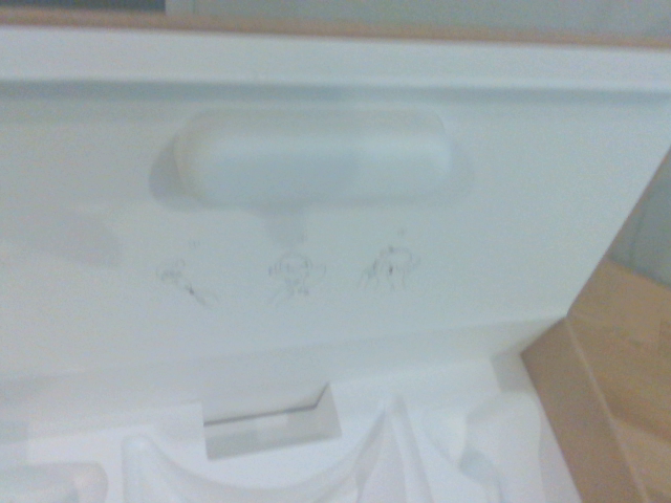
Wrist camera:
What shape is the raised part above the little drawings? A long rounded bar
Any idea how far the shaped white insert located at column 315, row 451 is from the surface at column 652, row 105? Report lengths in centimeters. about 31.9 centimeters
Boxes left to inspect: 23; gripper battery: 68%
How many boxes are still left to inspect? There are 23 boxes left to inspect.
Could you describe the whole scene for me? A slightly blurry view looks into an open package with a white upright panel and a molded white tray below it. The panel has a rounded raised section and a row of three faint line drawings. Brown cardboard shows along the top edge and on the right side.
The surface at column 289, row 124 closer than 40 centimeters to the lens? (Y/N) Y
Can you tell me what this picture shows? It shows an open box with a white molded interior and three small line drawings on an upright white panel.
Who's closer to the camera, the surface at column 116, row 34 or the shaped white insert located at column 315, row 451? the surface at column 116, row 34
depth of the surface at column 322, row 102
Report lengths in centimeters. about 27.6 centimeters
